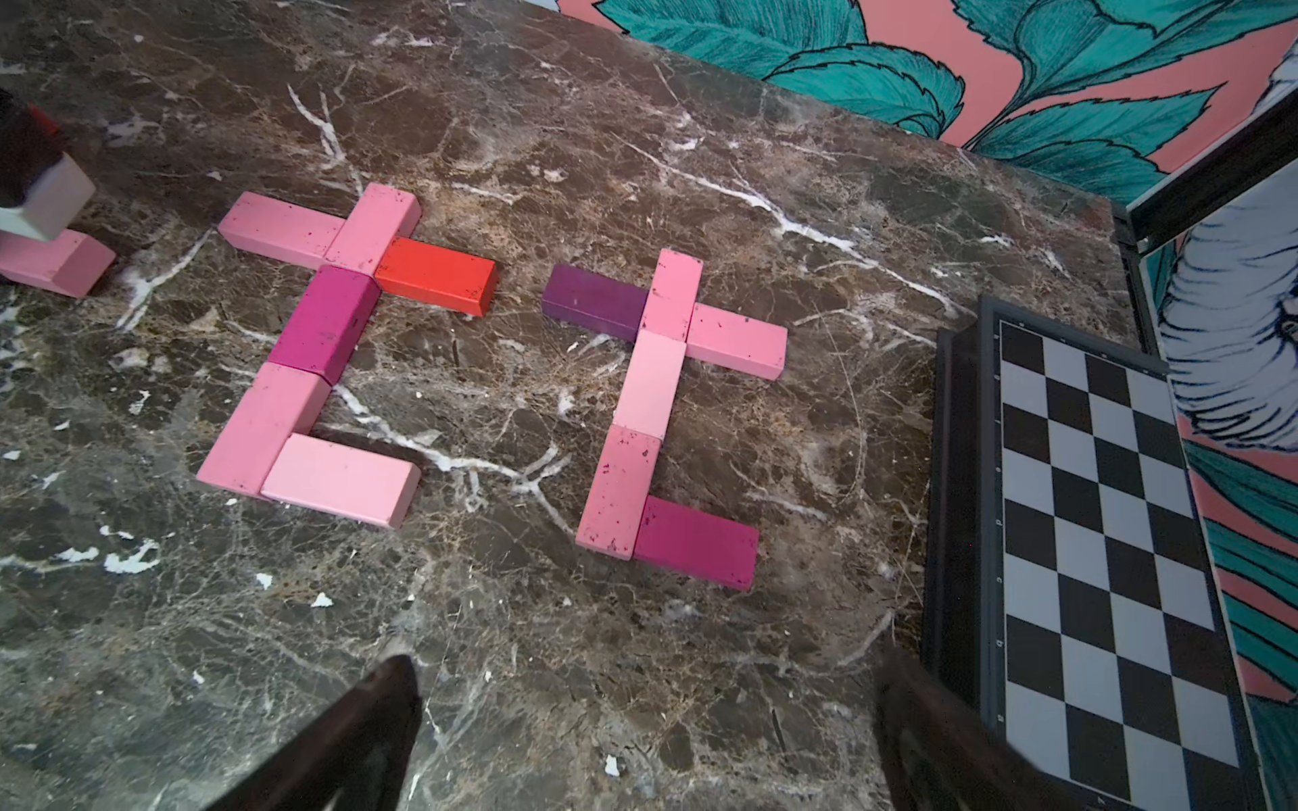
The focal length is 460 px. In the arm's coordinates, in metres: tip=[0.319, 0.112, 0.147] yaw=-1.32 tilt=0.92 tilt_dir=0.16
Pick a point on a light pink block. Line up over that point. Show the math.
Light pink block: pixel (619, 488)
Spot straight below the gripper: (608, 663)
Offset right in the picture ≈ 0.001 m
Offset up in the picture ≈ 0.075 m
Picture right, in the arm's axes = (cos(yaw), sin(yaw)) = (cos(-1.32), sin(-1.32)) = (0.248, -0.969)
Picture up, in the arm's axes = (-sin(yaw), cos(yaw)) = (0.969, 0.248)
Move = offset right · picture right + offset up · picture up = 0.001 · (0.248, -0.969) + 0.075 · (0.969, 0.248) = (0.073, 0.018) m
New position = tip + move = (0.319, 0.112) + (0.073, 0.018) = (0.392, 0.130) m
Length of the move = √(0.073² + 0.018²) = 0.075 m
Already lined up (within 0.02 m)? 0.075 ≥ 0.02, so no
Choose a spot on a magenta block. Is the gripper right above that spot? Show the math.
Magenta block: pixel (687, 542)
Spot straight below the gripper: (608, 663)
Offset right in the picture ≈ 0.036 m
Offset up in the picture ≈ 0.051 m
Picture right, in the arm's axes = (cos(yaw), sin(yaw)) = (cos(-1.32), sin(-1.32)) = (0.248, -0.969)
Picture up, in the arm's axes = (-sin(yaw), cos(yaw)) = (0.969, 0.248)
Move = offset right · picture right + offset up · picture up = 0.036 · (0.248, -0.969) + 0.051 · (0.969, 0.248) = (0.058, -0.022) m
New position = tip + move = (0.319, 0.112) + (0.058, -0.022) = (0.377, 0.090) m
Length of the move = √(0.058² + (-0.022)²) = 0.062 m
Lined up (within 0.02 m)? 0.062 ≥ 0.02, so no
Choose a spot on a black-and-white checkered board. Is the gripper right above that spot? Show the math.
Black-and-white checkered board: pixel (1124, 711)
Spot straight below the gripper: (608, 663)
Offset right in the picture ≈ 0.233 m
Offset up in the picture ≈ -0.015 m
Picture right, in the arm's axes = (cos(yaw), sin(yaw)) = (cos(-1.32), sin(-1.32)) = (0.248, -0.969)
Picture up, in the arm's axes = (-sin(yaw), cos(yaw)) = (0.969, 0.248)
Move = offset right · picture right + offset up · picture up = 0.233 · (0.248, -0.969) + (-0.015) · (0.969, 0.248) = (0.043, -0.229) m
New position = tip + move = (0.319, 0.112) + (0.043, -0.229) = (0.362, -0.117) m
Length of the move = √(0.043² + (-0.229)²) = 0.233 m
Lined up (within 0.02 m)? 0.233 ≥ 0.02, so no
